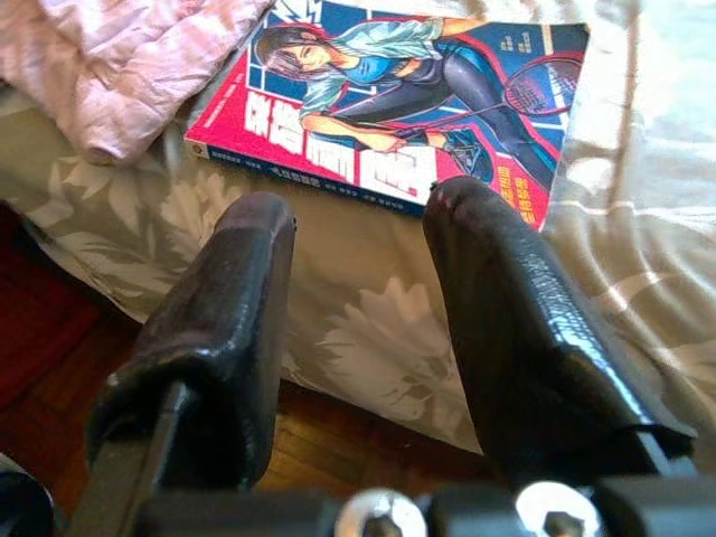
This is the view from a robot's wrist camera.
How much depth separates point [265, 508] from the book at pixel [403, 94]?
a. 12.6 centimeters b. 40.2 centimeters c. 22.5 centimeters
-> c
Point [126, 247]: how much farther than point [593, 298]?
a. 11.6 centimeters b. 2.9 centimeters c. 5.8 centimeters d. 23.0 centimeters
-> a
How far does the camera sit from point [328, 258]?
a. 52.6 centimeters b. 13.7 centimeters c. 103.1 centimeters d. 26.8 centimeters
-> d
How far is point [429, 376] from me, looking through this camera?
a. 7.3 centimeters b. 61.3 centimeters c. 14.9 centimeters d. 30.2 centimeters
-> d
